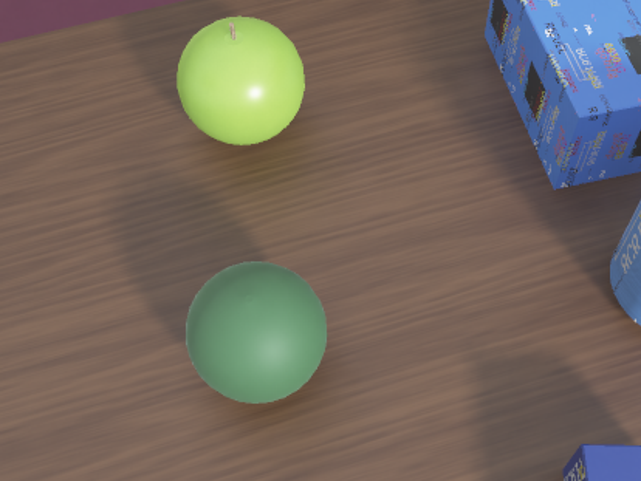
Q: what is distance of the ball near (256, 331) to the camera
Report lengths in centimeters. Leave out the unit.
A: 35.9
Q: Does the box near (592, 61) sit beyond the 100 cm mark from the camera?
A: No.
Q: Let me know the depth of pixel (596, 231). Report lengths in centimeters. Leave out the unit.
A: 45.4
